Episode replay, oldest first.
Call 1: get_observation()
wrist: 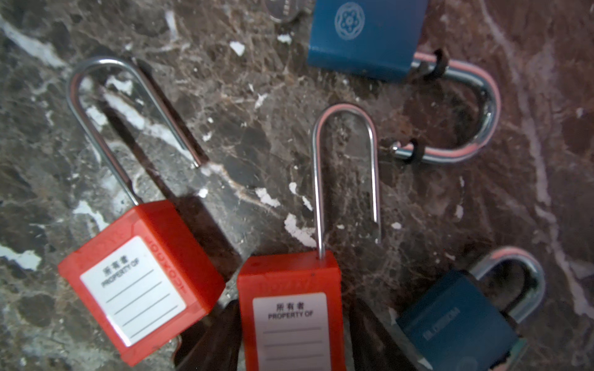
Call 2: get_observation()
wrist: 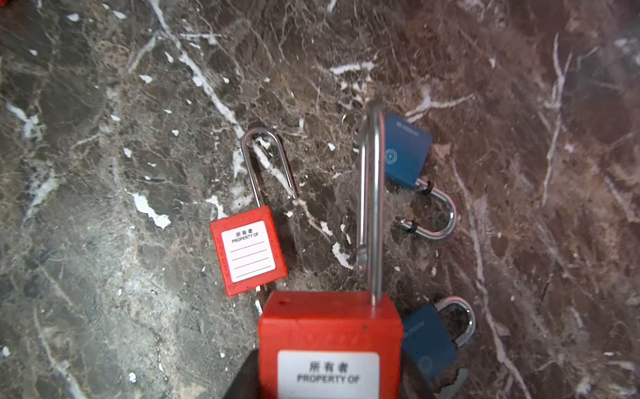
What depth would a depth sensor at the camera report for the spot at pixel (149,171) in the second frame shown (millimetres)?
Maybe 204 mm.
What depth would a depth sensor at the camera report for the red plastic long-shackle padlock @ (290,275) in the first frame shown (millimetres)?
About 76 mm from the camera.
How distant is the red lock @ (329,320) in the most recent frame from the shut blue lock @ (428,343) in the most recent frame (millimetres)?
Looks like 149 mm.
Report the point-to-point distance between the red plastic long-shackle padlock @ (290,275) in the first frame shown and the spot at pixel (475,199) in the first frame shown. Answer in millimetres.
Roughly 89 mm.
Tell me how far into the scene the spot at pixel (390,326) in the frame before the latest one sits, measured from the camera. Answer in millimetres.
100 mm.
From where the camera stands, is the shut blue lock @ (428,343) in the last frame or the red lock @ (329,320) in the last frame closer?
Looks like the red lock.
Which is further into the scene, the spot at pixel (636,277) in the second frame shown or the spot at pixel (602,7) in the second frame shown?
The spot at pixel (602,7) in the second frame shown.
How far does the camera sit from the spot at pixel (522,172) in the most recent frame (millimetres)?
That's 246 mm.
